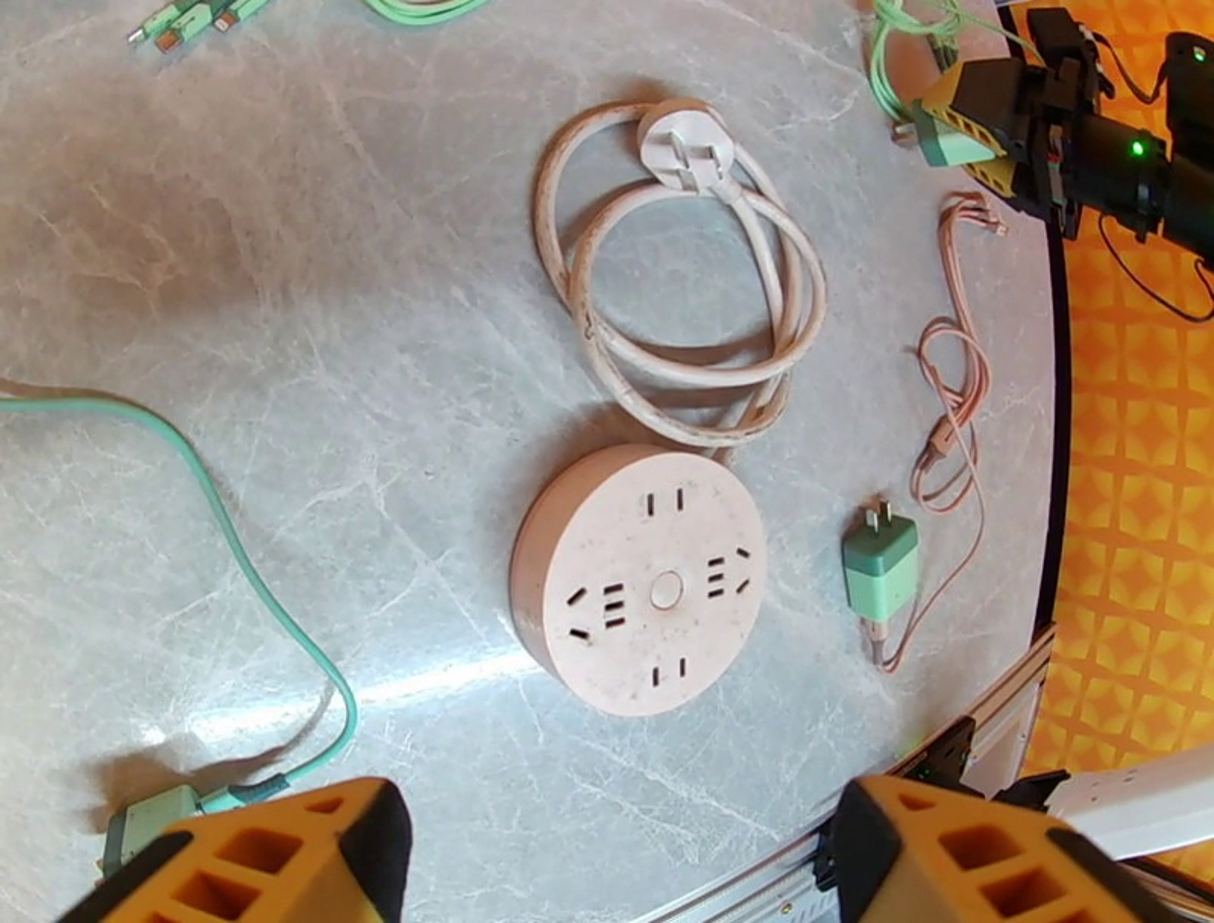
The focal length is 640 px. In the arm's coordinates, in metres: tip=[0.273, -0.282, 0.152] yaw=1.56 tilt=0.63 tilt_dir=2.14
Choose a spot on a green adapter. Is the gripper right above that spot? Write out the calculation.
Green adapter: at (880, 570)
Going straight down, the gripper lands at: (400, 576)
Gap right in the image ≈ 0.227 m
Gap up in the image ≈ -0.026 m
Image right, in the arm's axes = (cos(yaw), sin(yaw)) = (cos(1.56), sin(1.56)) = (0.011, 1.000)
Image up, in the arm's axes = (-sin(yaw), cos(yaw)) = (-1.000, 0.011)
Move = gap right * image right + gap up * image up = 0.227 * (0.011, 1.000) + (-0.026) * (-1.000, 0.011) = (0.028, 0.227) m
New position = tip + move = (0.273, -0.282) + (0.028, 0.227) = (0.301, -0.055) m
Length of the move = sqrt(0.028^2 + 0.227^2) = 0.229 m
Lined up (within 0.02 m)? 0.229 >= 0.02, so no
